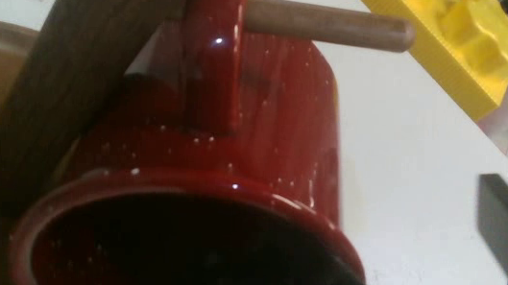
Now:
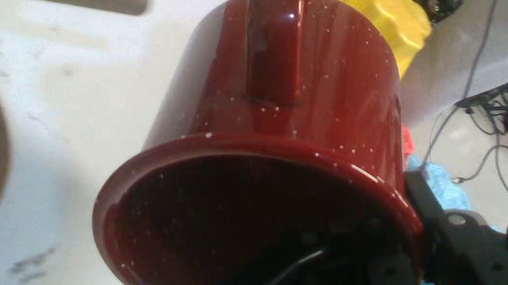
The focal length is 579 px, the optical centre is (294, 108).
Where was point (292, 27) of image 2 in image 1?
moved
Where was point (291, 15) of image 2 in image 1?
moved
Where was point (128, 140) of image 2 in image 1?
hidden
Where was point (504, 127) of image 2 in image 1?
out of view
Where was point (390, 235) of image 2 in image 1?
moved
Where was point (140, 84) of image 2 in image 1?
hidden
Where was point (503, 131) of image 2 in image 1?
out of view
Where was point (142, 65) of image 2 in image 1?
hidden
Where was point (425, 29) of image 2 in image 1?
out of view
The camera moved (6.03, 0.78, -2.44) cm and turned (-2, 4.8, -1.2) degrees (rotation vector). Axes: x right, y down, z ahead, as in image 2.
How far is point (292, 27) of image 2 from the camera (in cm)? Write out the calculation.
In image 1: it moved, so can't triangulate
Depth ≈ 12.9 cm
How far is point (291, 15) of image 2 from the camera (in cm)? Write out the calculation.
In image 1: it moved, so can't triangulate
Depth ≈ 12.9 cm
